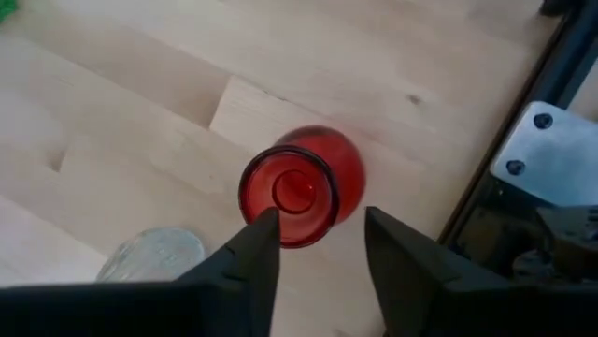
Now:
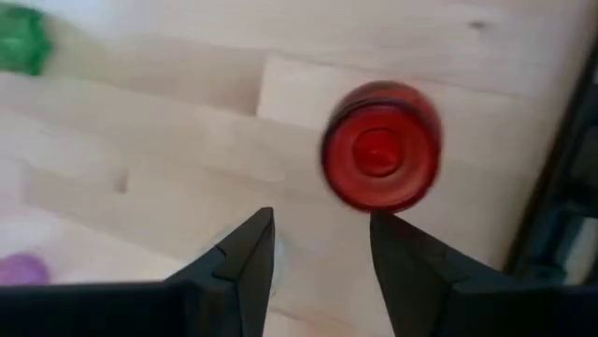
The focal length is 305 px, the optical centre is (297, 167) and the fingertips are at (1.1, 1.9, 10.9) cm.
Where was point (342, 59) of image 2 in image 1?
[295, 97]
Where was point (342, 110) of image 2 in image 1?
[273, 147]
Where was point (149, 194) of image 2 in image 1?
[83, 179]
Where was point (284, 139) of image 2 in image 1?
[228, 156]
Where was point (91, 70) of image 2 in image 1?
[55, 42]
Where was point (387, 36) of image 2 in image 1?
[338, 88]
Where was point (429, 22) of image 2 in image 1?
[375, 86]
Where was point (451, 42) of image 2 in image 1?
[390, 107]
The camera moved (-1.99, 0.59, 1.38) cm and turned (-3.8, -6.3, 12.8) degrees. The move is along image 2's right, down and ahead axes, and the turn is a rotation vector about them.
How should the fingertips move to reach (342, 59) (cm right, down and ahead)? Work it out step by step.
In image 1: (295, 97)
Lens distortion: small
Corrected for the turn = (295, 97) rotated by (3.8, 6.3, -12.8) degrees = (311, 74)
Parallax in x = 311 - 342 = -31 px
Pixels from centre = 311 - 297 = 14 px
Depth = (focal length × move right - pixels from centre × move ahead) / parallax = (305 × (-1.99) - 14 × 1.38) / (-31) = (-606.95 - 19.32) / (-31) = -626.27 / (-31) = 20.2 cm
Right of the camera = (x - centre x) × depth / focal length = (342 - 297) × 20.2 / 305 = 3.0 cm
Down from the camera = (y - centre y) × depth / focal length = (59 - 167) × 20.2 / 305 = -7.2 cm
Offset = (right, down, depth) - fingertips = (3.0, -7.2, 20.2) - (1.1, 1.9, 10.9) = (1.9, -9.1, 9.3) cm
If I closed now, would that point be between the fingertips? no
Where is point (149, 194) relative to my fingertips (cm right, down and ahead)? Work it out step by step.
In image 1: (83, 179)
Lens distortion: small
Corrected for the turn = (83, 179) rotated by (3.8, 6.3, -12.8) degrees = (135, 199)
Parallax in x = 135 - 149 = -14 px
Pixels from centre = 135 - 297 = -162 px
Depth = (focal length × move right - pixels from centre × move ahead) / parallax = (305 × (-1.99) - (-162) × 1.38) / (-14) = (-606.95 - (-223.56)) / (-14) = -383.39 / (-14) = 27.4 cm
Right of the camera ≈ -13.5 cm
Down from the camera ≈ 2.5 cm
Offset = (right, down, depth) - fingertips = (-13.5, 2.5, 27.4) - (1.1, 1.9, 10.9) = (-14.6, 0.6, 16.5) cm
If I closed now, would that point be between the fingertips? no
